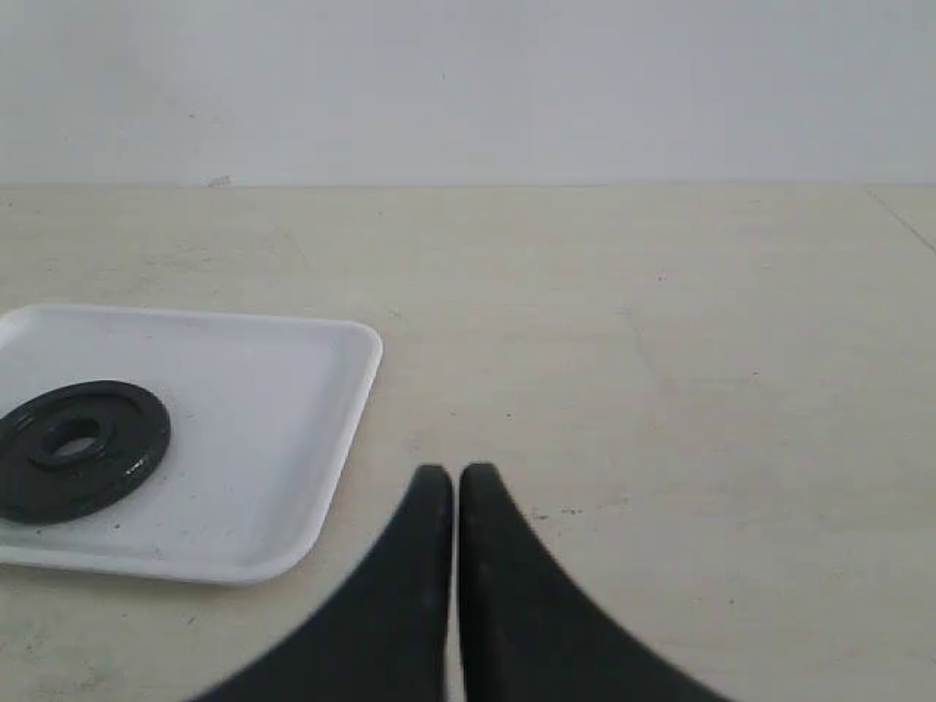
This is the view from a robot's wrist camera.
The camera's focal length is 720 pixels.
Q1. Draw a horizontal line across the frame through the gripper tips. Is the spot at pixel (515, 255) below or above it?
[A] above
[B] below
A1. [A] above

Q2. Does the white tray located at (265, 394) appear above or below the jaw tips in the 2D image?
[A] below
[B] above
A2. [B] above

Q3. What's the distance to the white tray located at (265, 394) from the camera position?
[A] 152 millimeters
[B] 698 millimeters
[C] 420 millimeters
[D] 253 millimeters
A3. [C] 420 millimeters

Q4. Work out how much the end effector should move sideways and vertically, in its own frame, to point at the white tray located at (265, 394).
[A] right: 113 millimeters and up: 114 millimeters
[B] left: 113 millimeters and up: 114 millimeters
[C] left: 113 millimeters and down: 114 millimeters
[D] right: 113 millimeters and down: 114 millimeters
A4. [C] left: 113 millimeters and down: 114 millimeters

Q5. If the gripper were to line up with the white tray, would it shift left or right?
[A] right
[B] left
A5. [B] left

